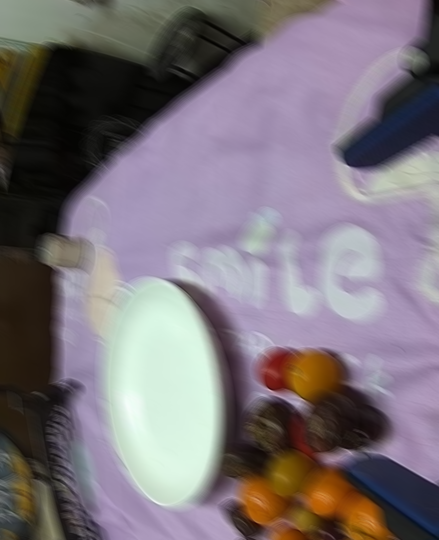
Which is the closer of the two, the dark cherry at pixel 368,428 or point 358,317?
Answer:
The dark cherry at pixel 368,428.
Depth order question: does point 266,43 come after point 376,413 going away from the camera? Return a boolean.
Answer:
True
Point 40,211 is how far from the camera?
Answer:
121.7 cm.
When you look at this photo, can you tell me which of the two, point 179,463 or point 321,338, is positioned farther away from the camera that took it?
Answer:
Point 179,463.
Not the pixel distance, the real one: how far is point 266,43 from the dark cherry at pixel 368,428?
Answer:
37.0 cm.
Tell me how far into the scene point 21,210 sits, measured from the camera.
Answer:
116.8 cm.
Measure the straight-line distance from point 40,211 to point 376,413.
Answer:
134.9 cm.
